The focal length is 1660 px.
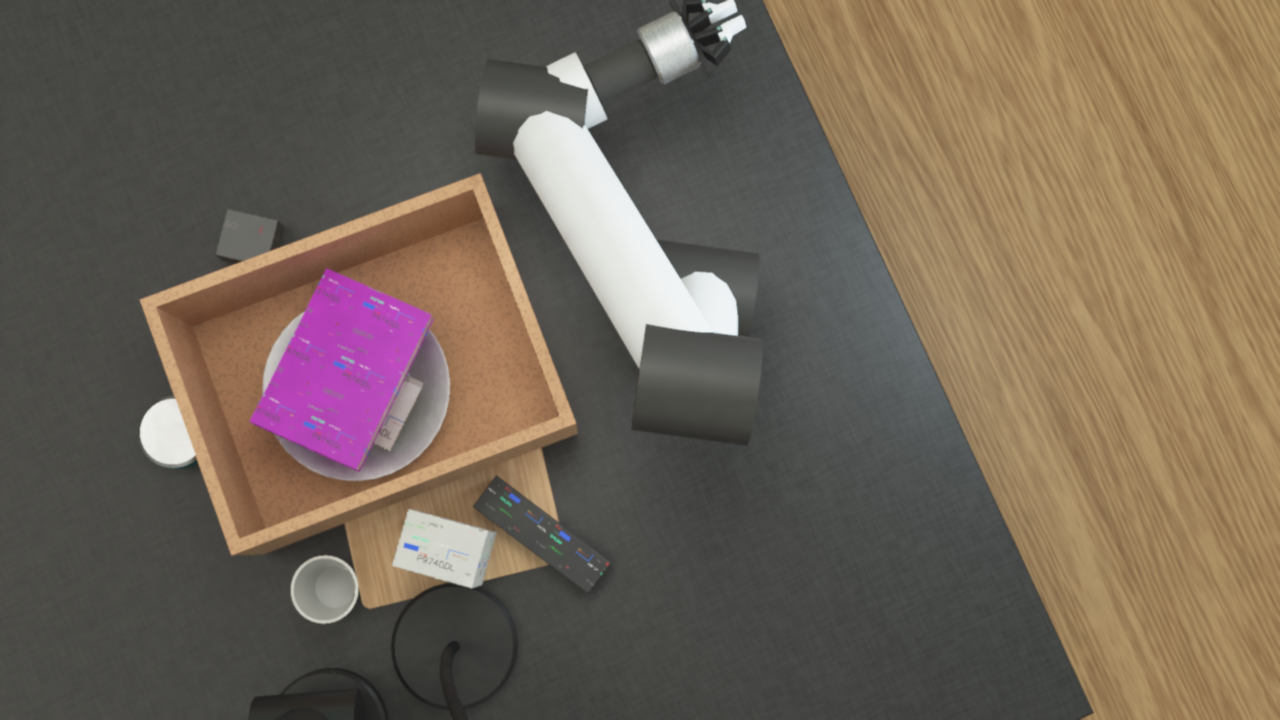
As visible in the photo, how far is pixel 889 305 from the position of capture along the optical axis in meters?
2.019

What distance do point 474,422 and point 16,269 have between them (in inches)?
22.95

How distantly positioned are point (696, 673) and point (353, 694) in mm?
416

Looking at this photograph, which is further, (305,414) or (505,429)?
(505,429)

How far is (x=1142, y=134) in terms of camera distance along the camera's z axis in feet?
9.798

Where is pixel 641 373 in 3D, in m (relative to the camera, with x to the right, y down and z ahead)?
(0.001, 0.013, 1.573)

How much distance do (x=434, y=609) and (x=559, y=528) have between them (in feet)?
0.575

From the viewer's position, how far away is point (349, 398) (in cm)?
186.7

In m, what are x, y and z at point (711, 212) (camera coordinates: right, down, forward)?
(0.087, -0.180, 2.026)

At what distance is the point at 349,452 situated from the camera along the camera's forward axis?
1854 millimetres

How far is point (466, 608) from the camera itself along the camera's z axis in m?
1.945

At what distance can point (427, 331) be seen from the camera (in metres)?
1.906

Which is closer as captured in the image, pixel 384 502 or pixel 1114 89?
pixel 384 502

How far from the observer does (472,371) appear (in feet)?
6.541

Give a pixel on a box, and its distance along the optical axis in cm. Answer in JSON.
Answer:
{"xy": [542, 534], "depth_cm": 193.8}

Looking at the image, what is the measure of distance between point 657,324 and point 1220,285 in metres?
1.687

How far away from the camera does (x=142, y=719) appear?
194.1cm
